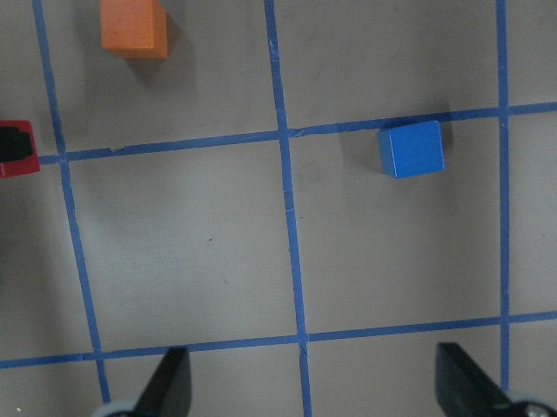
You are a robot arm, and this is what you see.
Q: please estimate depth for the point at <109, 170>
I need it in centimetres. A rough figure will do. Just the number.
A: 45
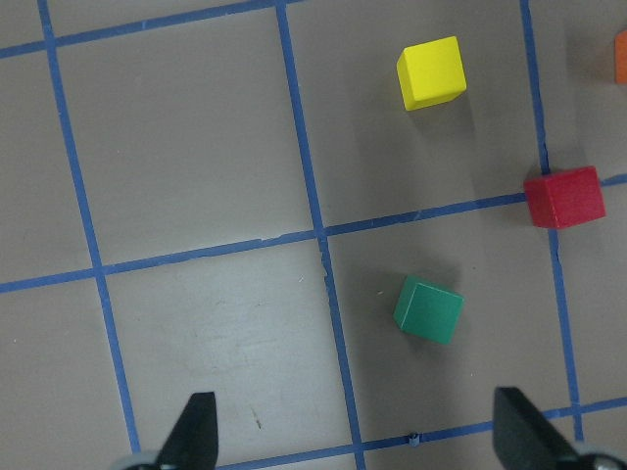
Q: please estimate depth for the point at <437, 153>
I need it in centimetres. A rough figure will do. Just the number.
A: 47
